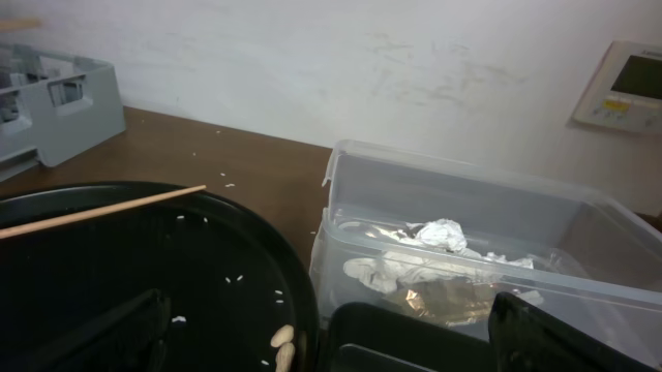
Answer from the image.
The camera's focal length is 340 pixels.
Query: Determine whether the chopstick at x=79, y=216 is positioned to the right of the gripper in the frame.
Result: no
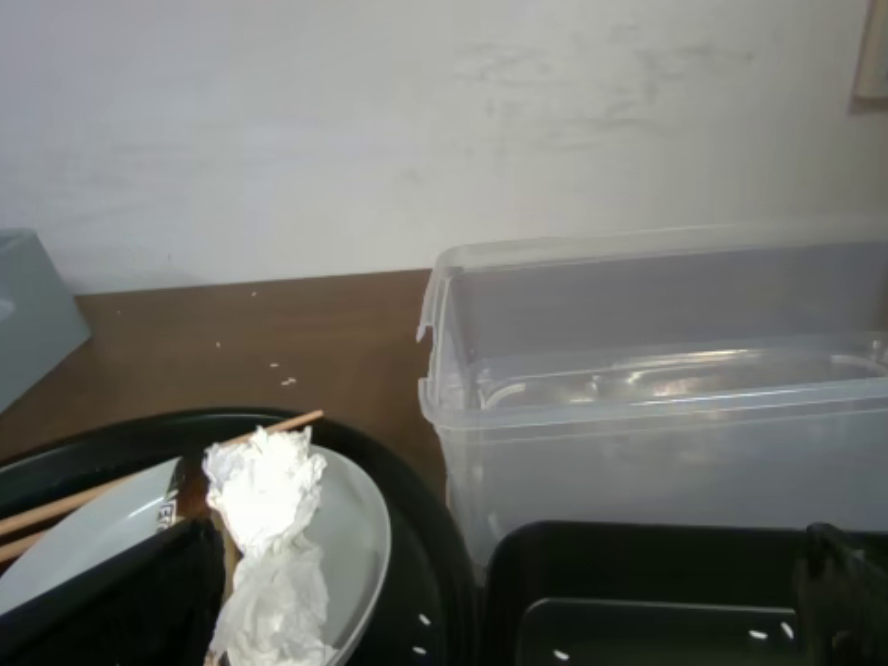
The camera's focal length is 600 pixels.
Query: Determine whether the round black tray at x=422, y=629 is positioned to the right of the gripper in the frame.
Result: no
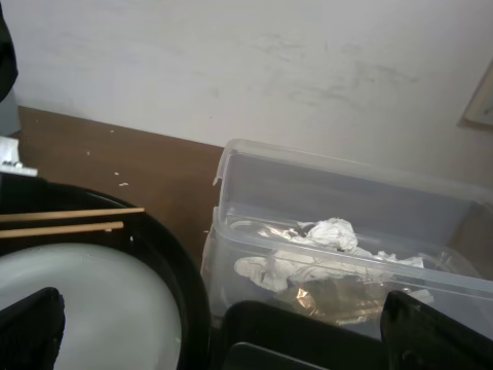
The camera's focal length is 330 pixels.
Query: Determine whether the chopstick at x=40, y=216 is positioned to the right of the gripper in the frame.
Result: no
